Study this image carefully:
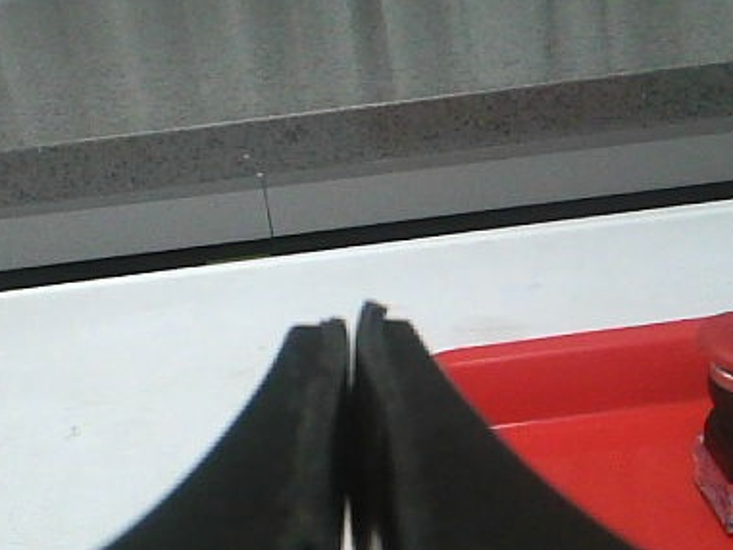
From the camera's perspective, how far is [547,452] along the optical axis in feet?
1.403

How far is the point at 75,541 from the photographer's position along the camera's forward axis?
41.7cm

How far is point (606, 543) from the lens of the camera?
7.2 cm

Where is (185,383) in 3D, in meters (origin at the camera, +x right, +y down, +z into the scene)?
(-0.097, 0.058, 0.516)

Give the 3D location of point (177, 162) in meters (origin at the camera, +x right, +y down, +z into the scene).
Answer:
(-0.123, -0.073, 0.611)

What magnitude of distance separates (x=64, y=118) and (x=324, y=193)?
0.633 ft

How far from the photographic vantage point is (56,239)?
63.6 centimetres

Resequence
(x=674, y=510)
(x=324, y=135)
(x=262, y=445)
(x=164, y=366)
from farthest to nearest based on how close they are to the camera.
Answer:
(x=324, y=135) → (x=164, y=366) → (x=674, y=510) → (x=262, y=445)

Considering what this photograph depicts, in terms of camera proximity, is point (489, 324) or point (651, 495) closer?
point (651, 495)

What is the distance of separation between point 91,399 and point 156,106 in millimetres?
230

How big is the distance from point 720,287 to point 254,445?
50.5cm

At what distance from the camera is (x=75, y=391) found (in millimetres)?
521

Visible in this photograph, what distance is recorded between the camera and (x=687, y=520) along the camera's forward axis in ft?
1.257

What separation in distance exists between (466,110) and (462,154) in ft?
0.102

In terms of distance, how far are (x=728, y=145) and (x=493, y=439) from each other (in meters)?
0.595

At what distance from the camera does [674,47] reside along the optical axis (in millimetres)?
651

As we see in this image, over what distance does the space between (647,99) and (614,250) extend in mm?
102

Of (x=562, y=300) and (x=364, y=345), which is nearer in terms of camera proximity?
(x=364, y=345)

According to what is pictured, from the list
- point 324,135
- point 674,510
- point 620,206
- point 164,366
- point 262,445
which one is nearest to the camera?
point 262,445

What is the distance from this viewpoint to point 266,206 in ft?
2.091

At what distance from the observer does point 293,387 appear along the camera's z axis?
0.333 ft

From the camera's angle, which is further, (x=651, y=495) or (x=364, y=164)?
(x=364, y=164)

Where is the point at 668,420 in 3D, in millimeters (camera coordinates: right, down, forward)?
(135, 64, 438)
